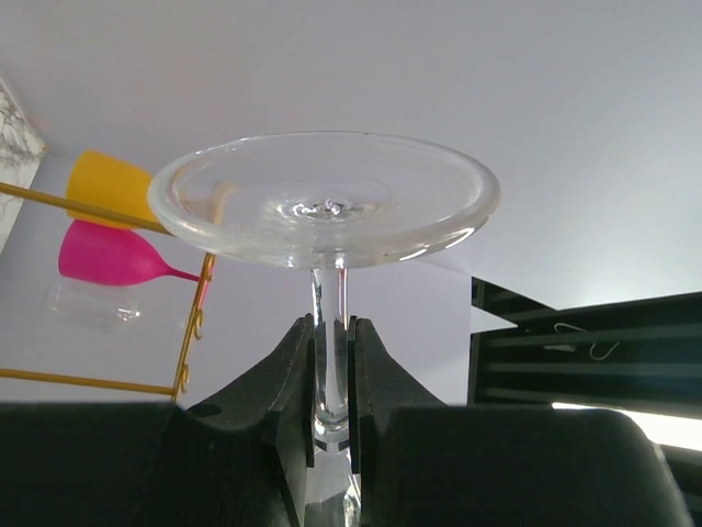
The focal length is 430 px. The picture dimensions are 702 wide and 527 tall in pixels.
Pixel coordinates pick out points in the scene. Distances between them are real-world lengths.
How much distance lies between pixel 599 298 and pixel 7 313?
4.111 ft

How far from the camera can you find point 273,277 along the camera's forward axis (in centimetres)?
90.2

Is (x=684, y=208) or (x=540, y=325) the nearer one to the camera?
(x=684, y=208)

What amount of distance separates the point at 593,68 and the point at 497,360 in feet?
7.93

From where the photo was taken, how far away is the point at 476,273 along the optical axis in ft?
3.45

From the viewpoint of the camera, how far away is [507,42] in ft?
1.36

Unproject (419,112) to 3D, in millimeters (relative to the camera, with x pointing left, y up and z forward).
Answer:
(-81, 194, 533)

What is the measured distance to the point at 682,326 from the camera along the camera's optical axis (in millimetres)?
1692

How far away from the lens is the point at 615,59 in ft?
1.34

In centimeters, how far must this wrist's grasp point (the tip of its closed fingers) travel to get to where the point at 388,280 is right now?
83.8

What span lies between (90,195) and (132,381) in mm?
426

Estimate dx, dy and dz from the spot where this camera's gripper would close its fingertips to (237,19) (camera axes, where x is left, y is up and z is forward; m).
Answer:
(0.115, 0.279, 0.295)

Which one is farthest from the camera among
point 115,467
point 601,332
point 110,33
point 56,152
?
point 601,332

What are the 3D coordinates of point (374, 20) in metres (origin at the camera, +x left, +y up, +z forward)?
(-0.019, 0.244, 0.418)

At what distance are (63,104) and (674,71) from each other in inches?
30.99

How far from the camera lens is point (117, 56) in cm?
52.5

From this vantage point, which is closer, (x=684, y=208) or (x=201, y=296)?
(x=201, y=296)

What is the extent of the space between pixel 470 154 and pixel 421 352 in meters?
0.51

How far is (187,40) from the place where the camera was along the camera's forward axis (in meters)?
0.48

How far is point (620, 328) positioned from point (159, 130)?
202.6 cm

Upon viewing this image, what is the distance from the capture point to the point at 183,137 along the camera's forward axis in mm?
685

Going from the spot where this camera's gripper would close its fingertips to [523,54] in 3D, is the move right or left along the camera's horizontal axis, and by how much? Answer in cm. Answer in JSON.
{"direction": "right", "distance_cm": 17.5}

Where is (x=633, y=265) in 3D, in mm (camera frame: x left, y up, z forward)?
(-556, 7, 850)

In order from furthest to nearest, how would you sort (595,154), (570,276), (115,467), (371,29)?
(570,276)
(595,154)
(371,29)
(115,467)

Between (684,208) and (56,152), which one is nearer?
(684,208)

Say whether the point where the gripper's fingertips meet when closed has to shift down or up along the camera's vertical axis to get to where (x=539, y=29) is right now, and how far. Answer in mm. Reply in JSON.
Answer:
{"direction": "up", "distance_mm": 241}

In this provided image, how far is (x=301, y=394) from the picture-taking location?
7.8cm
